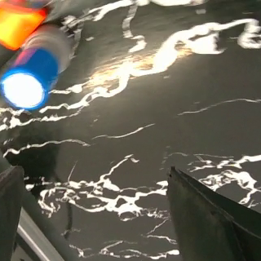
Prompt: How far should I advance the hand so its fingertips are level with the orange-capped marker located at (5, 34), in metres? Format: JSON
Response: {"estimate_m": 0.097}

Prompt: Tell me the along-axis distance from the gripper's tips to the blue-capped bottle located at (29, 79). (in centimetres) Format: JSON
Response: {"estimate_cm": 4.8}

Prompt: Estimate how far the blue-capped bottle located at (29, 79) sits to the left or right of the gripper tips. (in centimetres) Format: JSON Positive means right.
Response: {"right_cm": -3.3}

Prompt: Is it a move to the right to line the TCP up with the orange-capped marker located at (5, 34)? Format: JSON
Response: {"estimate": false}

